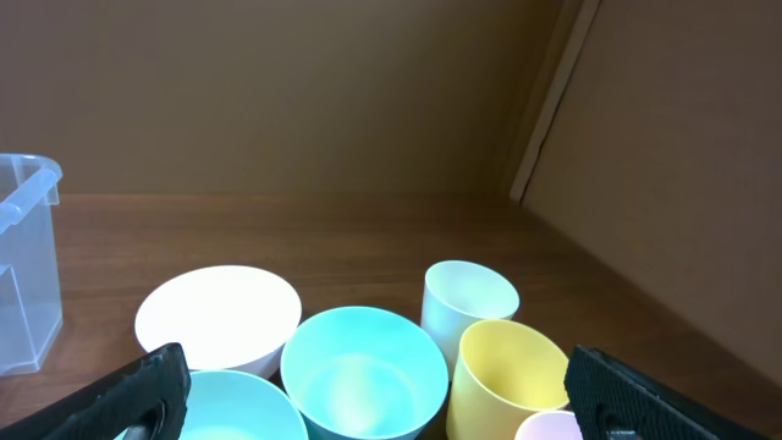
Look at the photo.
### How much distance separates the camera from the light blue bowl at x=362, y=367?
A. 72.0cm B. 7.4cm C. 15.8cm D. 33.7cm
D

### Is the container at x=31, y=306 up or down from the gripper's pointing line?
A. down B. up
A

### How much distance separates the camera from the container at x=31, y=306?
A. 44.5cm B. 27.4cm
B

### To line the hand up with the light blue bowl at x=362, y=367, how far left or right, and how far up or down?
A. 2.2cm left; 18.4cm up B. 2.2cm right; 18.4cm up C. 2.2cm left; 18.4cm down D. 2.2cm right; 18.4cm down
C

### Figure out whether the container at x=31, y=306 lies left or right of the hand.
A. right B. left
B

